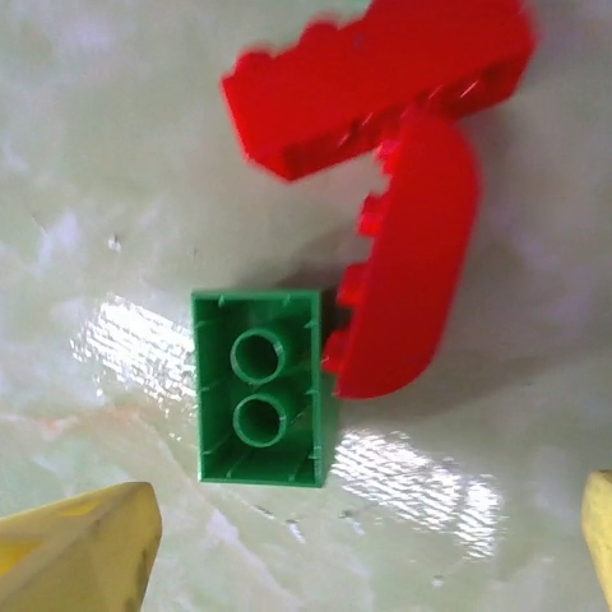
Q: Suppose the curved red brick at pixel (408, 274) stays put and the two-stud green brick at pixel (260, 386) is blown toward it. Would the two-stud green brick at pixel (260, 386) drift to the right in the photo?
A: yes
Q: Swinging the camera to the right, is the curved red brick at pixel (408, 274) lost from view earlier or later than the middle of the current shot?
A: later
